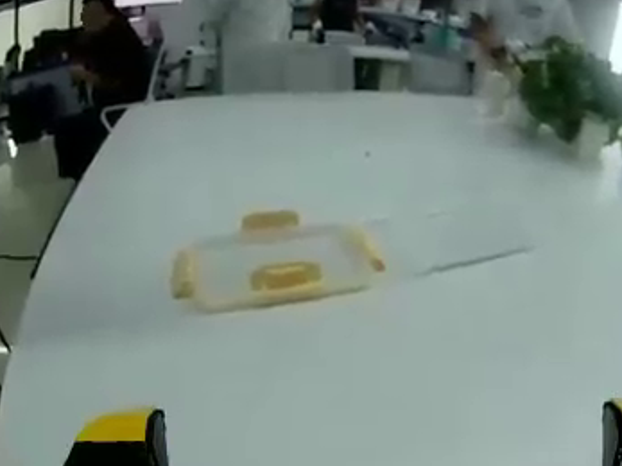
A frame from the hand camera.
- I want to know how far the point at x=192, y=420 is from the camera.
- 0.228m
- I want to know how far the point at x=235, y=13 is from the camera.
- 2.181m
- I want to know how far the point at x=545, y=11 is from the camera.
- 1.335m
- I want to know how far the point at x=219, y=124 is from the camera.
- 0.810m
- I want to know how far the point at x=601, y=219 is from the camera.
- 0.488m
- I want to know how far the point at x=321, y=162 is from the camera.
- 0.620m
